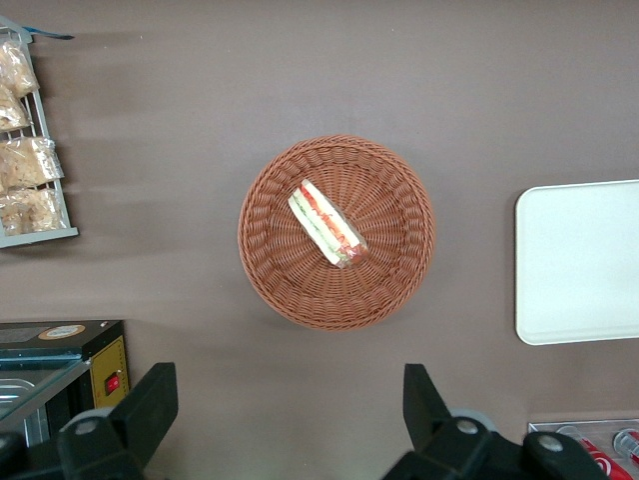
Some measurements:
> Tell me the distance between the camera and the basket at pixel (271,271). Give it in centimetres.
61.7
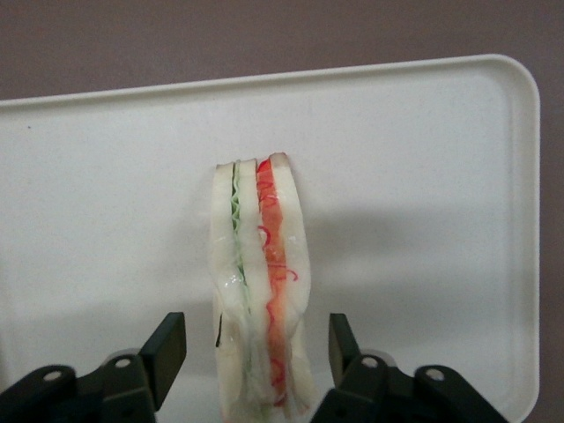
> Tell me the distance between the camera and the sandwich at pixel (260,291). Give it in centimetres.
16.0
